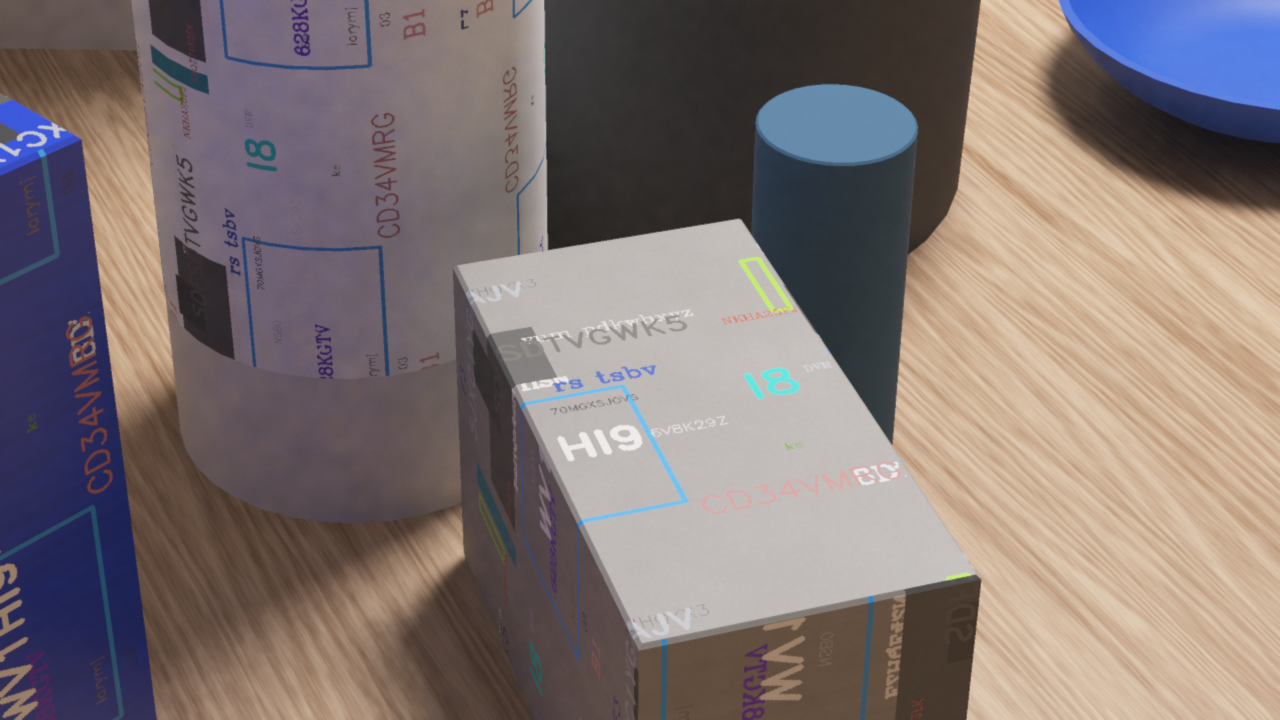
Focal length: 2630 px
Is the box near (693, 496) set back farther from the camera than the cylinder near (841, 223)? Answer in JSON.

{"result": false}

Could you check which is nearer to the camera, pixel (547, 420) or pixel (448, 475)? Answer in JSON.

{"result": "pixel (547, 420)"}

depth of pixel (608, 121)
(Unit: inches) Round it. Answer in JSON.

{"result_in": 25}

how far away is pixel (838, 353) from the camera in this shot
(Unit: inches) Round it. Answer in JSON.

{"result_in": 23}

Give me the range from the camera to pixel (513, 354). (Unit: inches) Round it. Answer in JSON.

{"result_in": 20}

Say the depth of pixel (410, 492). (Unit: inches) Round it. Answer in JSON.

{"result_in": 23}

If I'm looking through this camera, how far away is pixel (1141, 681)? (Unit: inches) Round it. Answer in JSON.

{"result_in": 22}

